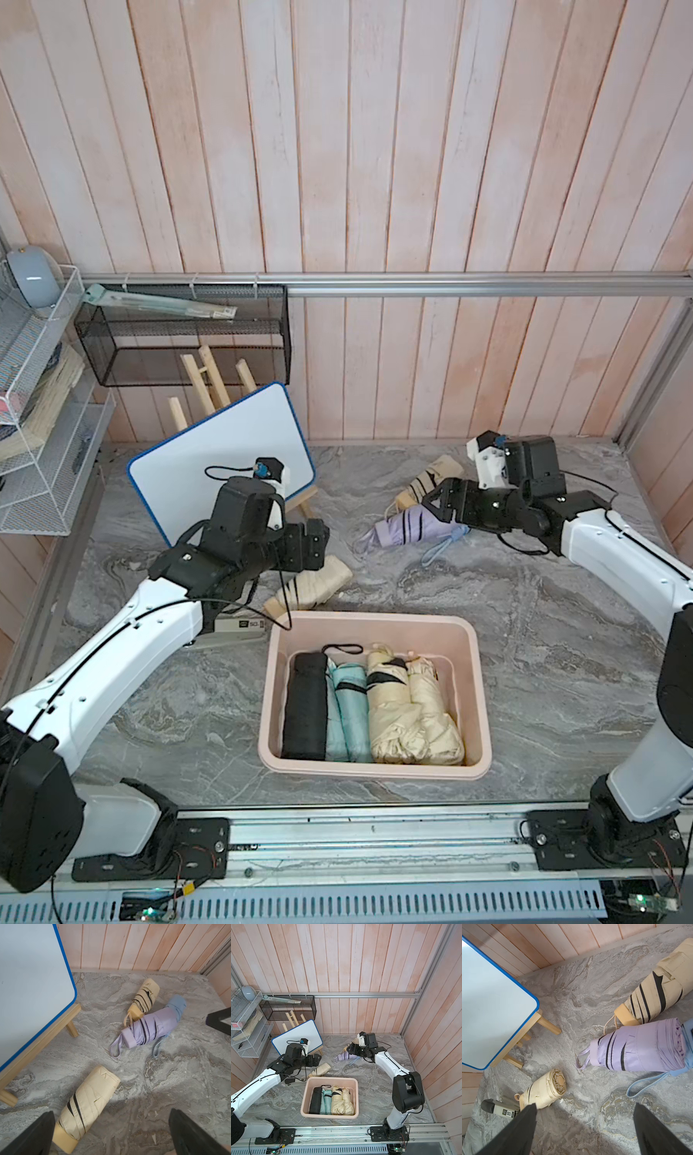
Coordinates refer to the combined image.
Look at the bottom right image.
How much is the distance from the surface at 665,971 to the lilac umbrella near 638,1046?
[A] 571 mm
[B] 121 mm
[C] 56 mm
[D] 263 mm
B
What is the depth value of the lilac umbrella near 638,1046?
[A] 381 mm
[B] 81 mm
[C] 176 mm
[D] 824 mm
C
Looking from the camera, how much further away is the surface at 548,1046 than the surface at 687,1102?
[A] 211 mm
[B] 137 mm
A
How far apart are the surface at 596,944 and the surface at 548,1046 in real space, point to point?
[A] 477 mm
[B] 202 mm
[C] 310 mm
C
